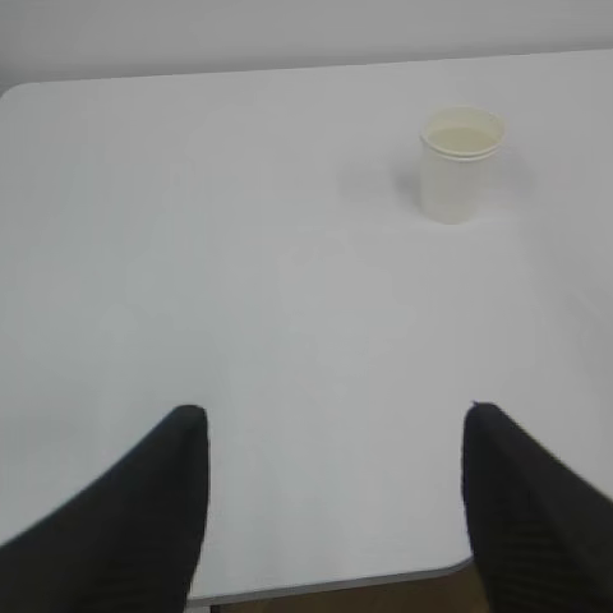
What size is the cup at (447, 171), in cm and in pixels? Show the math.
Physical size ≈ 10.4 cm
Opposite edges: (431, 217), (472, 107)
Size in the image = √((472 - 431)² + (217 - 107)²) = 117 px
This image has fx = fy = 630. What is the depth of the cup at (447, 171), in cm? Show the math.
Distance = focal length · physical size / size in the image = 630 · 10.4 / 117 = 56.0 cm
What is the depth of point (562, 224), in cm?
58.2
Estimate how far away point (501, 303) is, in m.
0.518
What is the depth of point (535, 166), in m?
0.640
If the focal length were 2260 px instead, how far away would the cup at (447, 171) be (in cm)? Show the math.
Distance = focal length · physical size / size in the image = 2260 · 10.4 / 117 = 200.9 cm
